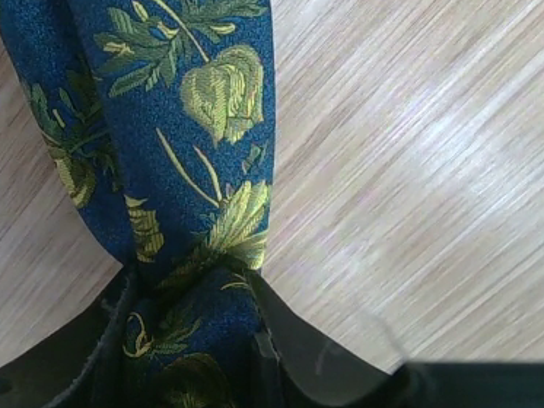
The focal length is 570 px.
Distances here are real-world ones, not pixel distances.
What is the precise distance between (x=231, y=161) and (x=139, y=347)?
4.0cm

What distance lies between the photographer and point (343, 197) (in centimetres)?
15.7

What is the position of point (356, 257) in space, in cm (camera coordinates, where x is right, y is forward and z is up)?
(2.5, 17.5, -1.6)

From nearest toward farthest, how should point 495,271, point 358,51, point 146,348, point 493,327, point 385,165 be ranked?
point 146,348 < point 358,51 < point 385,165 < point 495,271 < point 493,327

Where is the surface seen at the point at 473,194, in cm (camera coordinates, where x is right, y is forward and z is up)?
(5.8, 17.3, 0.3)

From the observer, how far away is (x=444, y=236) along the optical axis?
18.2 cm

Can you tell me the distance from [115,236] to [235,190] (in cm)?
3.2

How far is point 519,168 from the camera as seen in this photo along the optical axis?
17.3 cm

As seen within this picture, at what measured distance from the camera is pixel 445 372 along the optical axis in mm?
36

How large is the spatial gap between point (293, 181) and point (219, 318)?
0.169ft

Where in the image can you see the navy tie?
(158,98)

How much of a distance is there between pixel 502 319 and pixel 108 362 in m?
0.180

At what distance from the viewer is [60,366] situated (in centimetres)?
7.3

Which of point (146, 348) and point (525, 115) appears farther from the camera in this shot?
point (525, 115)

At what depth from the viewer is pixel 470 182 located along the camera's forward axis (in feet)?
0.557

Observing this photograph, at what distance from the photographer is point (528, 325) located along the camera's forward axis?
23.4cm

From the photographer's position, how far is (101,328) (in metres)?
0.090
